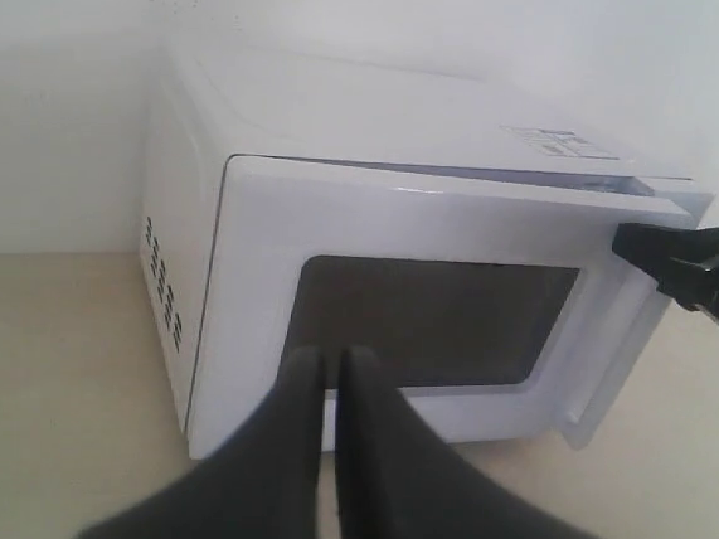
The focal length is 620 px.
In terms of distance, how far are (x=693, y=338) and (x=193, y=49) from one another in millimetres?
703

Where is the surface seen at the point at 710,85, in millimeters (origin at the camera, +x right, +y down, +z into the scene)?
(492, -259, 886)

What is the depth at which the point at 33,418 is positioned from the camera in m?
0.477

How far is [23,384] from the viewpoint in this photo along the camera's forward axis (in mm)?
503

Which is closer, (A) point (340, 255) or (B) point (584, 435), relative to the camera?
(A) point (340, 255)

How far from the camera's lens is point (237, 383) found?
0.429 m

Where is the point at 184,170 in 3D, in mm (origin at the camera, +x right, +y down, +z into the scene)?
(-130, -73, 455)

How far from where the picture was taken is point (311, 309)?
16.59 inches

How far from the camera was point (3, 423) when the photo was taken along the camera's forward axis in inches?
18.40

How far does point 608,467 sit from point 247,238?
41.4cm

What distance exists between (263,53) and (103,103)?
158 mm

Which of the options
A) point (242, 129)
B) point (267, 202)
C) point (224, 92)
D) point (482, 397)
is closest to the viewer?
point (267, 202)

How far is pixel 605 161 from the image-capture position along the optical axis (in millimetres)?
540

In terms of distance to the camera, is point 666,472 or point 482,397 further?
point 666,472

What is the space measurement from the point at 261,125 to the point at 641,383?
0.530 meters

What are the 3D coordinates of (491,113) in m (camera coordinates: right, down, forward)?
(0.126, -0.148, 0.590)

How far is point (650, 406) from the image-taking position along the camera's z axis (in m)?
0.679

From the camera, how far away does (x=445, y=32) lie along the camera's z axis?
67.5 cm

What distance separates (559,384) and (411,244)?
22.9 cm

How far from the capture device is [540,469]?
0.562m

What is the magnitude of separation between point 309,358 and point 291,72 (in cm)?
47.9

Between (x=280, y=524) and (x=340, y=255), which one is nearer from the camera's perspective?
(x=280, y=524)

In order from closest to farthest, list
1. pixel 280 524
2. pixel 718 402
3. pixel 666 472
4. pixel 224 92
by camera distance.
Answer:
1. pixel 280 524
2. pixel 224 92
3. pixel 666 472
4. pixel 718 402
